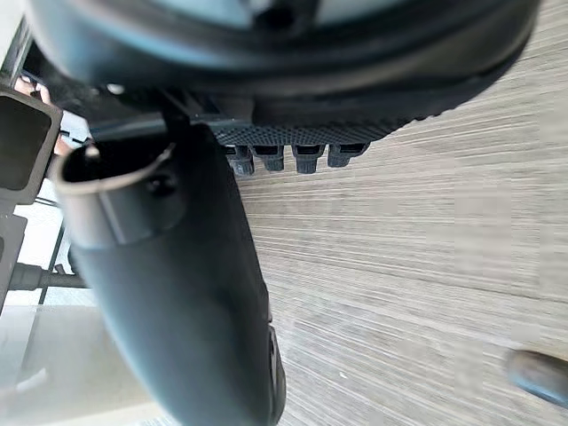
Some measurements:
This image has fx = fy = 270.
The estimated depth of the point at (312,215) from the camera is 86.3 cm.
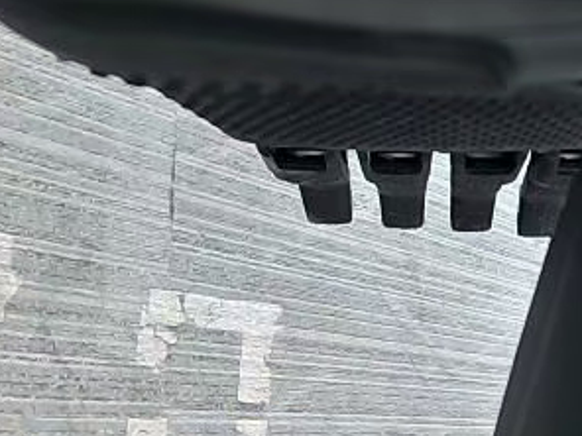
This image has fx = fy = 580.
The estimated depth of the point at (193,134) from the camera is 82.5 cm.
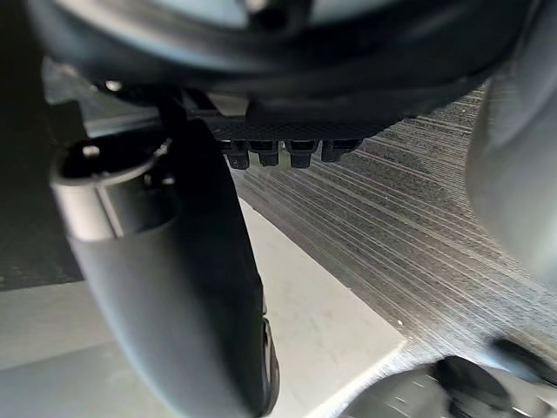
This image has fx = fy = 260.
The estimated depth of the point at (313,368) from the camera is 47.8 cm.
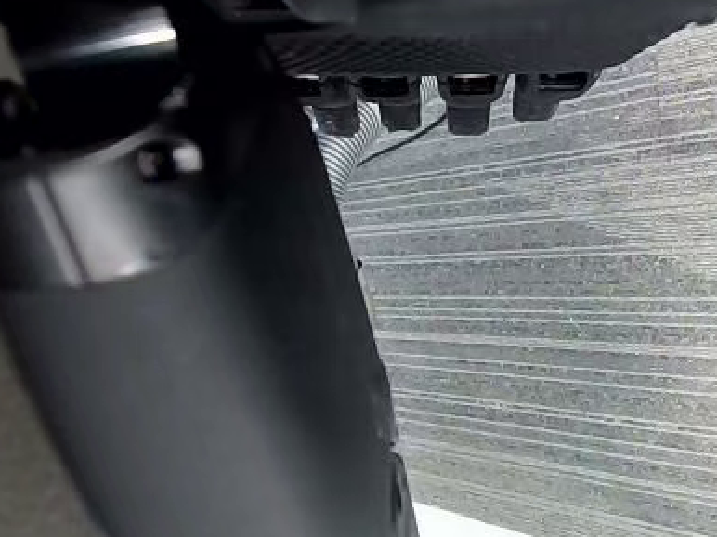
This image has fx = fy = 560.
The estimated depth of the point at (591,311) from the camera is 68.0 cm.
